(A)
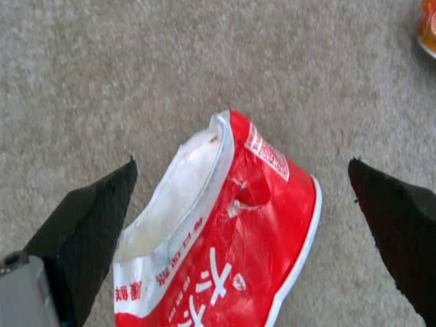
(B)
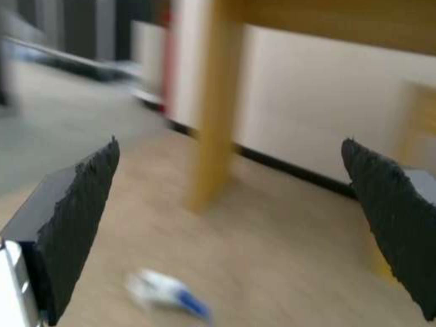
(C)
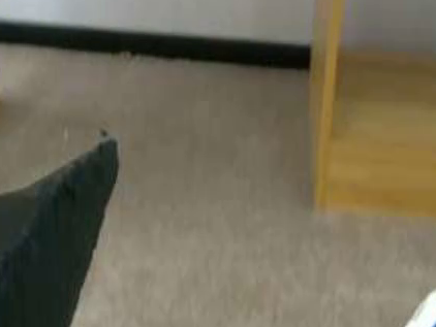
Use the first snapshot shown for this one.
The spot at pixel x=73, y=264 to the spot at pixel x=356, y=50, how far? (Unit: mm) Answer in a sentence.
The distance is about 264 mm.
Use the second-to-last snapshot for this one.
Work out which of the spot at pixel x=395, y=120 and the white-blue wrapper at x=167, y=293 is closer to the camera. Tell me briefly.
Going with the white-blue wrapper at x=167, y=293.
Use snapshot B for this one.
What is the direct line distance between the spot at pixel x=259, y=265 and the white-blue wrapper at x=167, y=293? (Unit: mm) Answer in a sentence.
That's roughly 328 mm.
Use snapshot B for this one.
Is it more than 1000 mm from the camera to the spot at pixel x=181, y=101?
yes
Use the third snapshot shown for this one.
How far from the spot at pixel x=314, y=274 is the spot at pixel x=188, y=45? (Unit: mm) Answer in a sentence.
I get 692 mm.
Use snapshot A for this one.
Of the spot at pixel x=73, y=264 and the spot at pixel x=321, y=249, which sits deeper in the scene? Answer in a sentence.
The more distant is the spot at pixel x=321, y=249.
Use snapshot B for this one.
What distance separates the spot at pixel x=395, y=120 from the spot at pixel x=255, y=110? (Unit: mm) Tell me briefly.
Just about 676 mm.
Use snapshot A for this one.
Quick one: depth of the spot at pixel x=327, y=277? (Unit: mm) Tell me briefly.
Estimated at 198 mm.
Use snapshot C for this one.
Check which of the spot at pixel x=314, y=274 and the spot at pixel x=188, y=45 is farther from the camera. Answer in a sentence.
The spot at pixel x=188, y=45 lies farther out.
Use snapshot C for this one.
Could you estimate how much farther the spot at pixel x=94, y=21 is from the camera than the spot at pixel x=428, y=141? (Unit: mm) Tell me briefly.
Around 489 mm deeper.
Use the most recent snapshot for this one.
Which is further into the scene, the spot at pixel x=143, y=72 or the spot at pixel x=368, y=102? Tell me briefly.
the spot at pixel x=143, y=72
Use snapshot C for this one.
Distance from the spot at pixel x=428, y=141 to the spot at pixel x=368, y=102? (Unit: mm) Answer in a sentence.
It's about 137 mm.
